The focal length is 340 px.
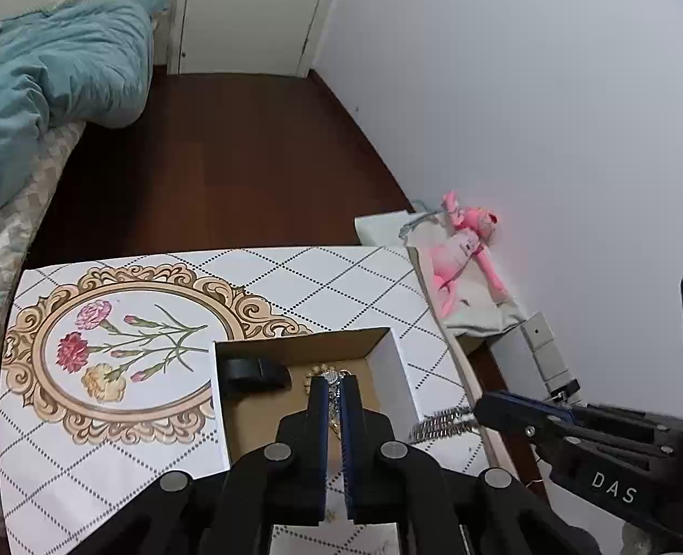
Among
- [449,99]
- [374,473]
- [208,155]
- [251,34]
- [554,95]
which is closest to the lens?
[374,473]

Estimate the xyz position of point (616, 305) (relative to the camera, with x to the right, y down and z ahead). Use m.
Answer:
(0.616, 0.050, 0.560)

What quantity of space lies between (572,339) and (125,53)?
1.54 metres

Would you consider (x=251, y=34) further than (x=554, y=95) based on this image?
Yes

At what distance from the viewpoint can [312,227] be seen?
1.14 m

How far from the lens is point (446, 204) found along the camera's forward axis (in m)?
0.93

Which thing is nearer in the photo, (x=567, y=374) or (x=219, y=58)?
(x=567, y=374)

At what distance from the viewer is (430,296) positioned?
500 millimetres

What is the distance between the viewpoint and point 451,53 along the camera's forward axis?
2.945ft

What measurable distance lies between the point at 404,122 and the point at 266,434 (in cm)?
122.8

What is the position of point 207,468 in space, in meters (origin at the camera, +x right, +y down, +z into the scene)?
(-0.126, 0.179, 0.261)

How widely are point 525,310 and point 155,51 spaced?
227.1 cm

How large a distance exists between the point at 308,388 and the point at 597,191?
28.79 inches

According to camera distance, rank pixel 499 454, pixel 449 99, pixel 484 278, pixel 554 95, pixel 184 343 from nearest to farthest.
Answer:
1. pixel 184 343
2. pixel 499 454
3. pixel 554 95
4. pixel 484 278
5. pixel 449 99

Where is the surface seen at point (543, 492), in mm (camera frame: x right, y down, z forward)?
(605, 618, 697)

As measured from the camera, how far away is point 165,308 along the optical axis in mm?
344

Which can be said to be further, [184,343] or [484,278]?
[484,278]

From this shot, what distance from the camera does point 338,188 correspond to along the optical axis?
1.32m

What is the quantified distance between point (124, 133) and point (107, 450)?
4.766 feet

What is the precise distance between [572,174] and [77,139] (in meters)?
1.17

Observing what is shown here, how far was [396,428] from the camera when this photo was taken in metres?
0.32

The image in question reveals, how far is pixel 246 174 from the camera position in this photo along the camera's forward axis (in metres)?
1.21

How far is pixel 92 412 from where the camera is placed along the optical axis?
247mm
